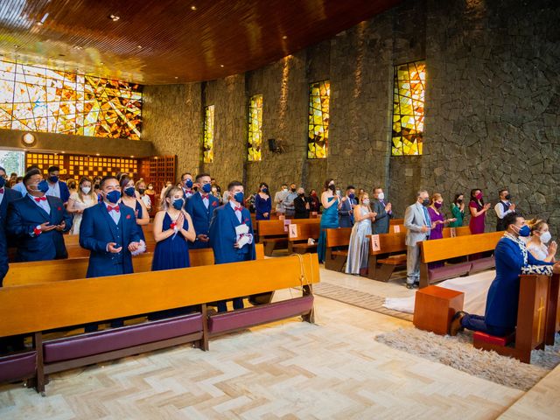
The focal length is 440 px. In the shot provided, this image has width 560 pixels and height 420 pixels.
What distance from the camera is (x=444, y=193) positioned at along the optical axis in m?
11.1

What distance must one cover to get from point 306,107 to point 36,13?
27.3 ft

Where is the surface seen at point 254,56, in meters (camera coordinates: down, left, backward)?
(-5.41, 0.91, -15.35)

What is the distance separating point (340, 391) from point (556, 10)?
9.74m

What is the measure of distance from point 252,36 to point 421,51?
4.97m

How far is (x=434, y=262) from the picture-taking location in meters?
7.34

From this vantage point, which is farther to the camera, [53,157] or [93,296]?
[53,157]

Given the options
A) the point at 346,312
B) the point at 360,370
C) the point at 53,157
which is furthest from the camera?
the point at 53,157

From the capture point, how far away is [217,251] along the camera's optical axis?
4625mm

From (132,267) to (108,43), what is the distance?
12.4 m

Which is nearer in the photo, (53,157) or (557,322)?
(557,322)

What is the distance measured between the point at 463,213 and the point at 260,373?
26.9 ft

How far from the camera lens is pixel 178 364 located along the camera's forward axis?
3.69 meters

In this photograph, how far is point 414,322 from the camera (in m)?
4.83

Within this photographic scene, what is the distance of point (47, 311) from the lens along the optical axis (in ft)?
10.2

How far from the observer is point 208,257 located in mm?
5297

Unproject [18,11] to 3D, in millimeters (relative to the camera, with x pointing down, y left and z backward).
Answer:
(-5357, 7060, -11773)

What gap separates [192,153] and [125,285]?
17336 millimetres

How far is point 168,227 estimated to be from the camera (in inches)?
171

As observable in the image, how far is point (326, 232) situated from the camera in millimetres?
8258

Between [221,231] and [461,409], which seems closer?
[461,409]

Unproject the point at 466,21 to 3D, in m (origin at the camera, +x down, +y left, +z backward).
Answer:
(-4.59, -4.54, -10.59)

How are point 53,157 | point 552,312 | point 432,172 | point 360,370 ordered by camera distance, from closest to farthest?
1. point 360,370
2. point 552,312
3. point 432,172
4. point 53,157
